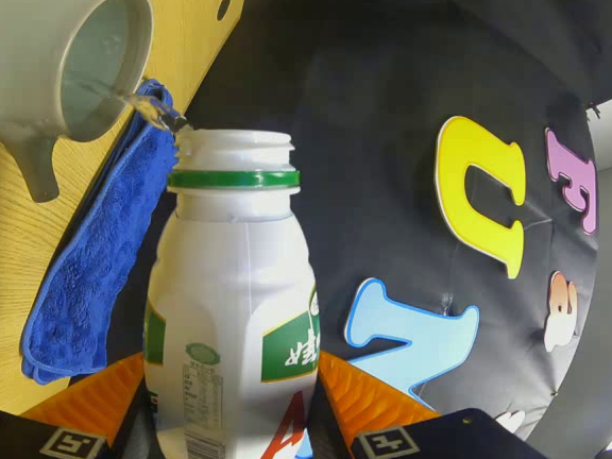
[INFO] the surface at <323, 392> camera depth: 10.6 cm
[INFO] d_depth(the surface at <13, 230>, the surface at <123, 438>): 11.6 cm
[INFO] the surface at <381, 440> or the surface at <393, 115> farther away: The surface at <393, 115>
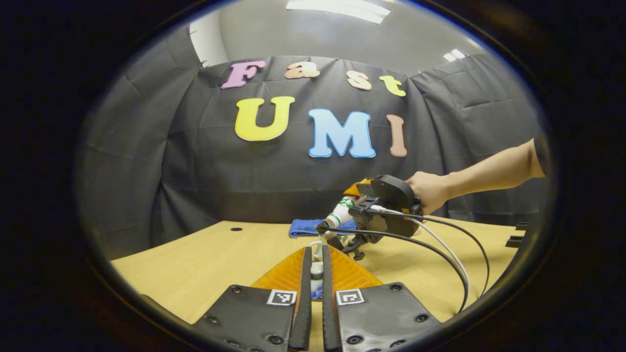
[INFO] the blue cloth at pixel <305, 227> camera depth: 60.6 cm
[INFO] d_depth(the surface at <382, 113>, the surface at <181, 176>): 16.4 cm
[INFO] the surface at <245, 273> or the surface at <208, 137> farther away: The surface at <208, 137>
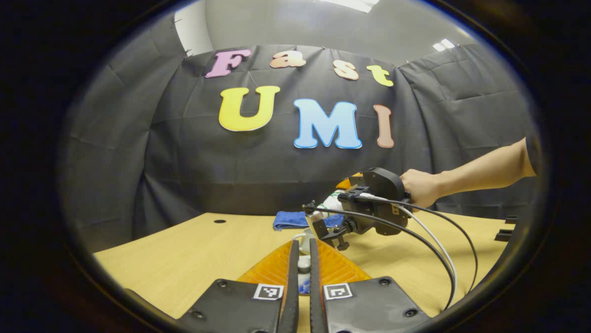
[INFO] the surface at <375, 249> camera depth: 33.1 cm
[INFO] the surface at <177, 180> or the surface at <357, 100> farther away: The surface at <357, 100>
